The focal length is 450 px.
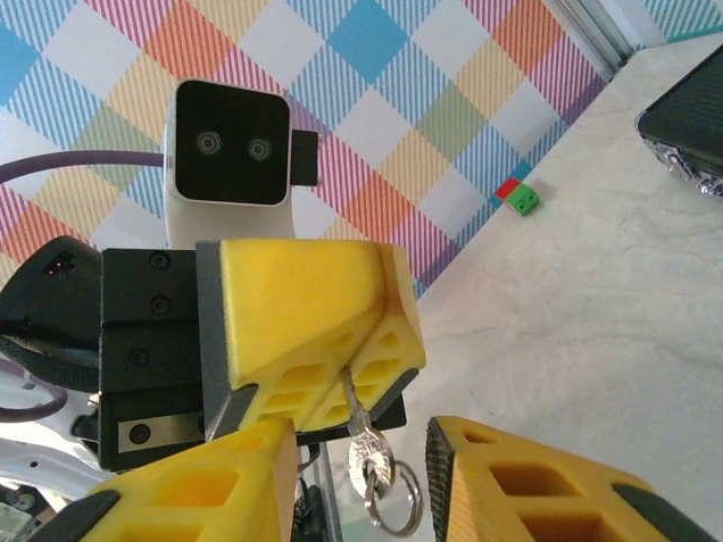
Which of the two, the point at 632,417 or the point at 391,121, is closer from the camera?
the point at 632,417

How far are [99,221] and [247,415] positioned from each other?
2.137ft

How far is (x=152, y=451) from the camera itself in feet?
0.440

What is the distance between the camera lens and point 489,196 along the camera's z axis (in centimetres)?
73.6

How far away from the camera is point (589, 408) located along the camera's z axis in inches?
13.88

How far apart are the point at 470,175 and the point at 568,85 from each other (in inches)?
8.23

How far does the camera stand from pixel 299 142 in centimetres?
17.4

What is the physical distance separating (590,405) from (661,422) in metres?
0.054

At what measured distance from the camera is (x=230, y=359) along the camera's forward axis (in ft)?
0.292

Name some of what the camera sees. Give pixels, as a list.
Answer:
- tiny silver metal key (357, 422)

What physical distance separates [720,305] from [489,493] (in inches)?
13.99

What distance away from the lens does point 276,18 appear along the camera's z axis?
1.988ft

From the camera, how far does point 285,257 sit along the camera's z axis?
0.091 meters

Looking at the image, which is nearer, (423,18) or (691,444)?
(691,444)

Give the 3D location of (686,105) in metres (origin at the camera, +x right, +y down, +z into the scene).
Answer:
(0.272, -0.139, 0.376)

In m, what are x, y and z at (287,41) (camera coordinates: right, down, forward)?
(-0.103, -0.318, 0.616)

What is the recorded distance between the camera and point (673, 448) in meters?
0.290

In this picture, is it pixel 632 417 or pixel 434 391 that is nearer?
pixel 632 417
